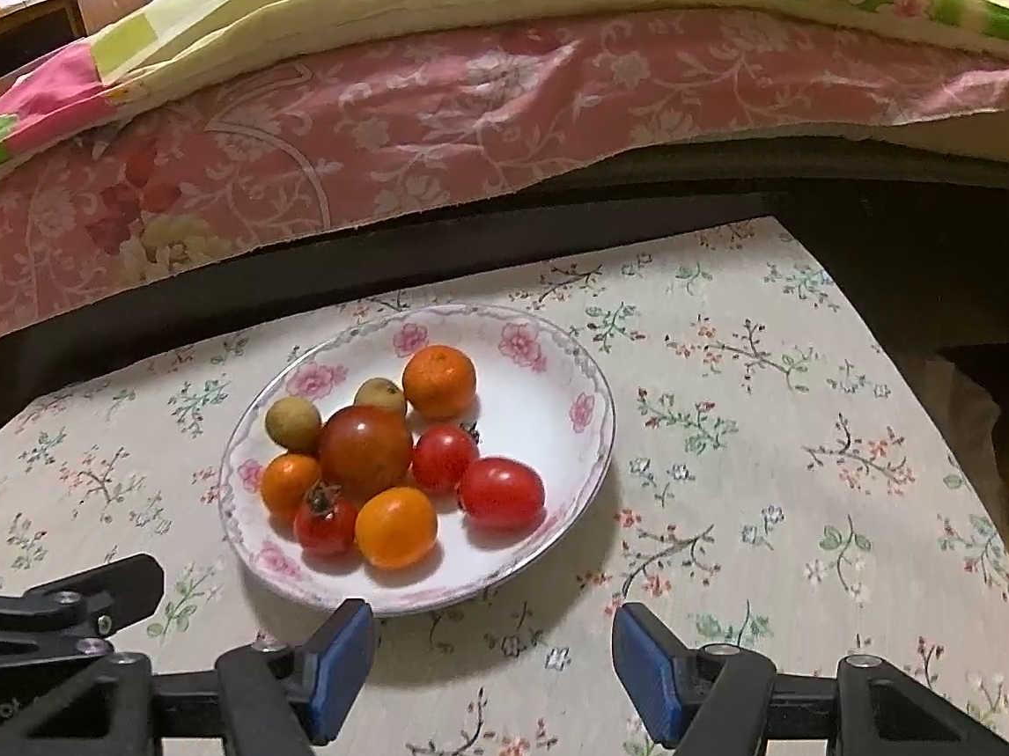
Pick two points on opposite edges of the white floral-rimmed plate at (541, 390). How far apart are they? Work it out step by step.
Real span ≈ 17.9 cm
Edge pixels: (236, 549), (600, 368)
Span in pixels = √((600 - 236)² + (549 - 368)²) = 407 px
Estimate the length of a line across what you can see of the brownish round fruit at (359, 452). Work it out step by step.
Real span ≈ 4.1 cm
Edge pixels: (319, 452), (411, 452)
Span in pixels = 411 - 319 = 92 px
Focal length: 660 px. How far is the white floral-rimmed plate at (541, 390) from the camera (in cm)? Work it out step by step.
Distance from the camera = focal length · real span / span in pixels = 660 · 17.9 / 407 = 29.0 cm
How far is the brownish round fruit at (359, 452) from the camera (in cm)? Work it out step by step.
Distance from the camera = focal length · real span / span in pixels = 660 · 4.1 / 92 = 29.4 cm
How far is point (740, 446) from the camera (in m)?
0.29
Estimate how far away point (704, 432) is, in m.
0.30
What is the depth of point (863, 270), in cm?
42.2
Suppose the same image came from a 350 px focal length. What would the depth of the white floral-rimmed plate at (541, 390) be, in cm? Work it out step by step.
Distance from the camera = focal length · real span / span in pixels = 350 · 17.9 / 407 = 15.4 cm
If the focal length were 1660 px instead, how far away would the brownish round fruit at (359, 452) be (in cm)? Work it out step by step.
Distance from the camera = focal length · real span / span in pixels = 1660 · 4.1 / 92 = 74.0 cm
